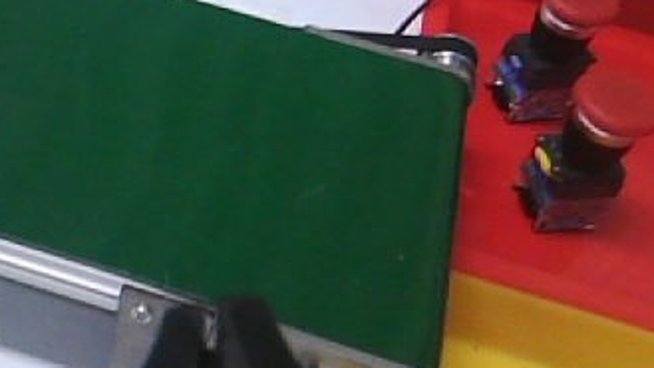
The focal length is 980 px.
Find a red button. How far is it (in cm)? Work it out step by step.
Position in the image: (617, 106)
Edge pixels: (592, 68), (637, 136)
Size in pixels = √((637 − 592)² + (136 − 68)²) = 82 px
Real size ≈ 3.7 cm
Depth = focal length × real size / size in pixels = 980 × 3.7 / 82 = 44.2 cm
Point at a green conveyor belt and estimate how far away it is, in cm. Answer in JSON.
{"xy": [165, 140], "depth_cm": 37.6}
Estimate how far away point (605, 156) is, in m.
0.426
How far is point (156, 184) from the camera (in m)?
0.361
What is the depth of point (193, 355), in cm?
9.8
